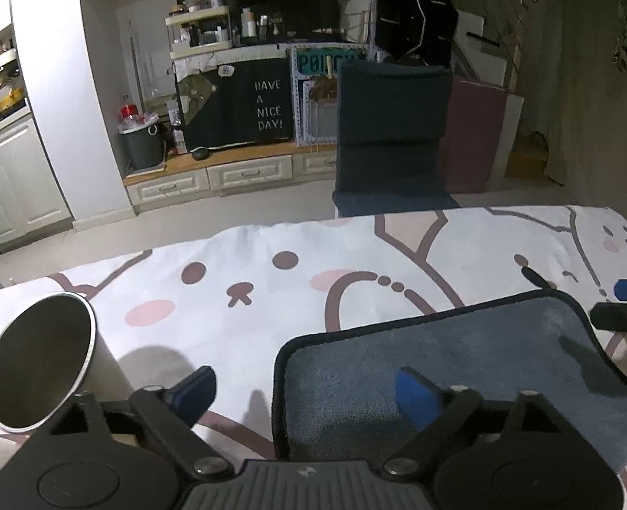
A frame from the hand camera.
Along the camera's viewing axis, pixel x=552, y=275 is 0.299m out.
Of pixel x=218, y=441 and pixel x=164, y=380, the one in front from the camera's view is pixel x=218, y=441.
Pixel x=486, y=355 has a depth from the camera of 0.220m.
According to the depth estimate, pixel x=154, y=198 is 1.776m from the camera.
